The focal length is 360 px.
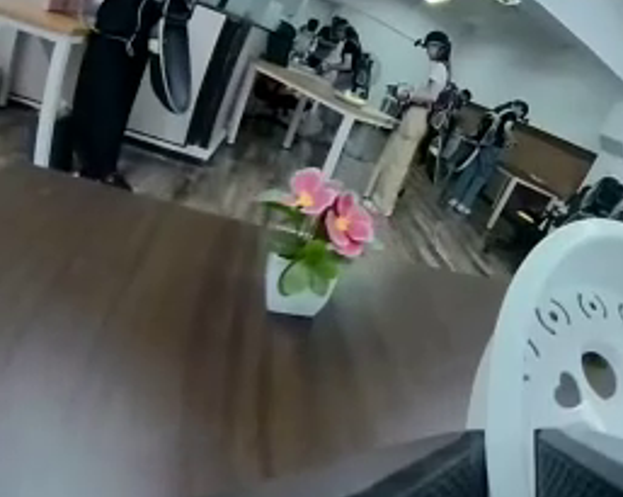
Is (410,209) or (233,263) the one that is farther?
(410,209)

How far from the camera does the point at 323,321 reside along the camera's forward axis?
352 mm

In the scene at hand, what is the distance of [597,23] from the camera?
212.6cm

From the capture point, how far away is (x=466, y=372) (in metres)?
0.321

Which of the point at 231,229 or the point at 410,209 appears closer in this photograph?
the point at 231,229

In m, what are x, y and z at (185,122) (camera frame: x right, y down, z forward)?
(-0.883, -0.819, 2.633)

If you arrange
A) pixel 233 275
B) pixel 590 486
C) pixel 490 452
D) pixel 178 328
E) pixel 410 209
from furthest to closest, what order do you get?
pixel 410 209, pixel 233 275, pixel 178 328, pixel 490 452, pixel 590 486

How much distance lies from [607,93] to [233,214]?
3.776 m

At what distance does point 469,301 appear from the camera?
445 millimetres

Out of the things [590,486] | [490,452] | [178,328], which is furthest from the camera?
[178,328]

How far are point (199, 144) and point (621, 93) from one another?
3853 mm

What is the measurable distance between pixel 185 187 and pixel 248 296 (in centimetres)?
215.5

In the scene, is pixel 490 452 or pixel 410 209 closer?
pixel 490 452

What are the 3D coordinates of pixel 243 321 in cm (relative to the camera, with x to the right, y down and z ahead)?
(-5.8, 5.9, 32.8)

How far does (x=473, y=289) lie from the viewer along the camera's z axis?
47.4cm

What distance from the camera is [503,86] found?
4.474 metres

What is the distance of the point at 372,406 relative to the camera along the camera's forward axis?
0.272 meters

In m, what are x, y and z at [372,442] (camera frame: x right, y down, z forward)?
(0.032, 0.134, 0.243)

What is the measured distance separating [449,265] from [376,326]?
7.655 feet

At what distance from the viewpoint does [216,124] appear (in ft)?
9.083

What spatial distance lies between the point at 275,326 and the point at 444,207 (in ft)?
12.812

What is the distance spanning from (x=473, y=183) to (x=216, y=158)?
8.905 ft

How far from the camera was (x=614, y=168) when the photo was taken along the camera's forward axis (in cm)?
267.3
